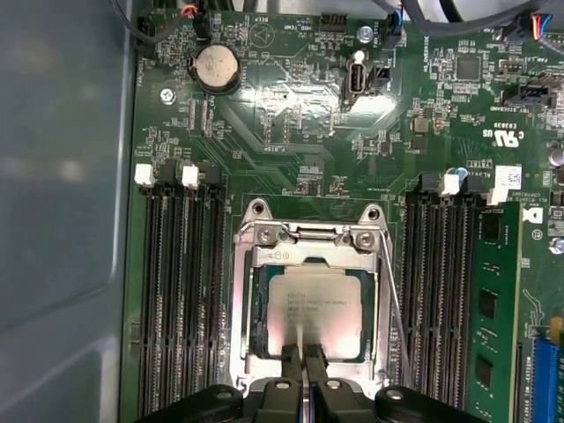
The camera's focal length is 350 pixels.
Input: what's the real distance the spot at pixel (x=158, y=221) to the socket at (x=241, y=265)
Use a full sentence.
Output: The segment joining the spot at pixel (x=158, y=221) and the socket at (x=241, y=265) has a length of 1.8 in.
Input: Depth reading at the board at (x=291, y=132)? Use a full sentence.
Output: The distance between the lens and the board at (x=291, y=132) is 6.7 in.
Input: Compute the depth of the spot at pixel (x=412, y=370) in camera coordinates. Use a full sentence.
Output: The spot at pixel (x=412, y=370) appears at a camera distance of 6.6 in.
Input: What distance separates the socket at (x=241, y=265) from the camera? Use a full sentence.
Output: Along the camera's viewing axis, the socket at (x=241, y=265) is 6.5 in out.
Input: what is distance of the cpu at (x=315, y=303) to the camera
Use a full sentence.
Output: Seen from the camera, the cpu at (x=315, y=303) lies at a depth of 6.3 in.
